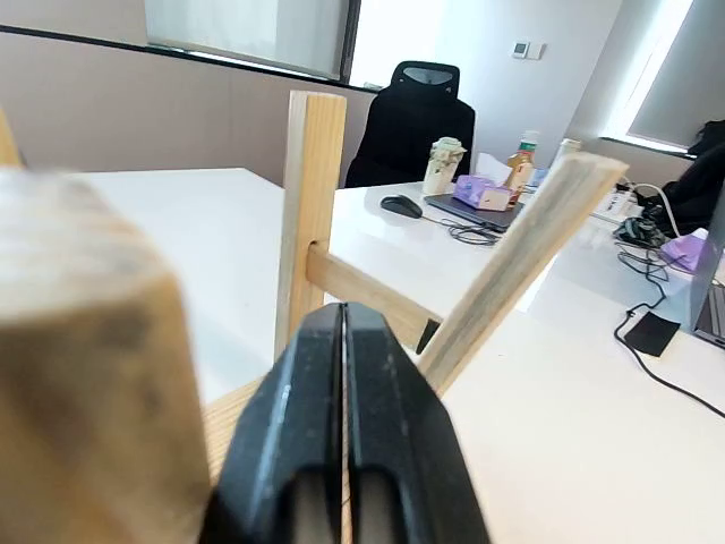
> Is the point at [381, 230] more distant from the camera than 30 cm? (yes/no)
Yes
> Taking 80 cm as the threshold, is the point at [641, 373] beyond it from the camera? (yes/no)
No
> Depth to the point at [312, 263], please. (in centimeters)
Approximately 20.9 cm
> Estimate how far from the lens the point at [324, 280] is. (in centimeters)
Approximately 20.6 cm
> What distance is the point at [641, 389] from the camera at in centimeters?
Approximately 39.7 cm
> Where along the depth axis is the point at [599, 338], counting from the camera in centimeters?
Approximately 47.9 cm
